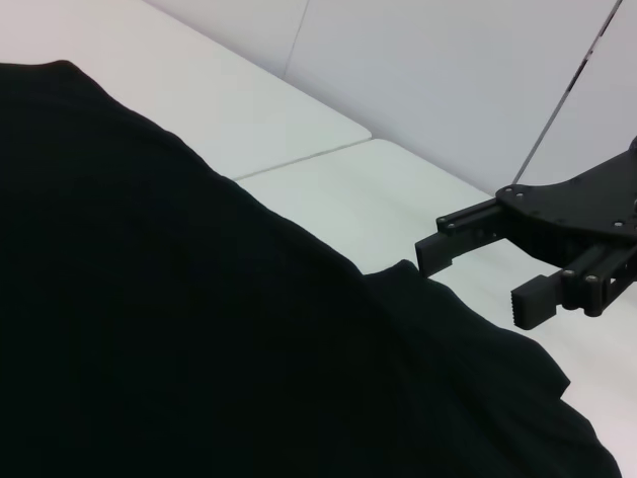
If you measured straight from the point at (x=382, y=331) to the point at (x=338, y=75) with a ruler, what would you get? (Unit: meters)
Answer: ~0.534 m
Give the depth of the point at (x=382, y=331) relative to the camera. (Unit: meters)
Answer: ~0.459 m
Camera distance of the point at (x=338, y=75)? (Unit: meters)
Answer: ~0.896 m
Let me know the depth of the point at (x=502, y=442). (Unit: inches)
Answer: ~15.8 in
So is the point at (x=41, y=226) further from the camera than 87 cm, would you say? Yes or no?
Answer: no
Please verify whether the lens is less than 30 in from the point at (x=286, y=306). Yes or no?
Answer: yes
